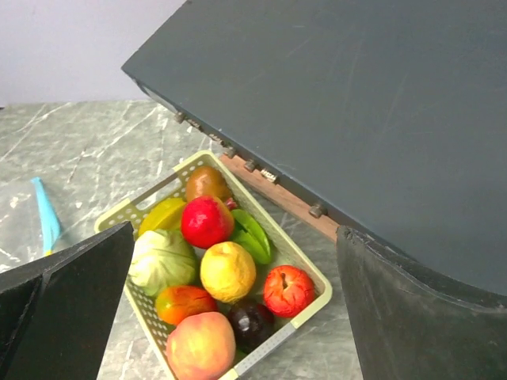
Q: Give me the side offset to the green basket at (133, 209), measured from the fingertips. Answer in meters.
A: Left: 0.168 m.
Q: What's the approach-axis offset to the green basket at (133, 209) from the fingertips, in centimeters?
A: 23.4 cm.
